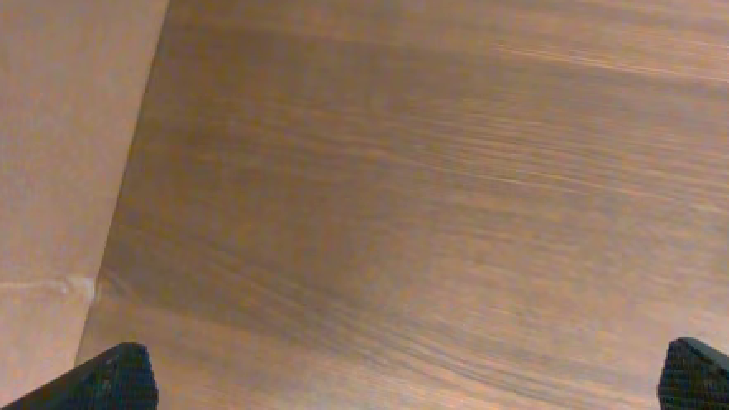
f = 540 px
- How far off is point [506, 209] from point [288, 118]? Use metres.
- 0.216 m.
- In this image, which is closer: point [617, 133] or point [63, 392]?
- Point [63, 392].
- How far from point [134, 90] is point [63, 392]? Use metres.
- 0.523 m.
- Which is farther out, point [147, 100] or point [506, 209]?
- Point [147, 100].
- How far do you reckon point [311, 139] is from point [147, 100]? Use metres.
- 0.188 m.
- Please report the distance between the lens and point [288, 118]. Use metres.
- 0.501 m.
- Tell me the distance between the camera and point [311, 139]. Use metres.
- 0.491 m.
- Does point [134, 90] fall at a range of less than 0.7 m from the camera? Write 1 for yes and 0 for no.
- 1
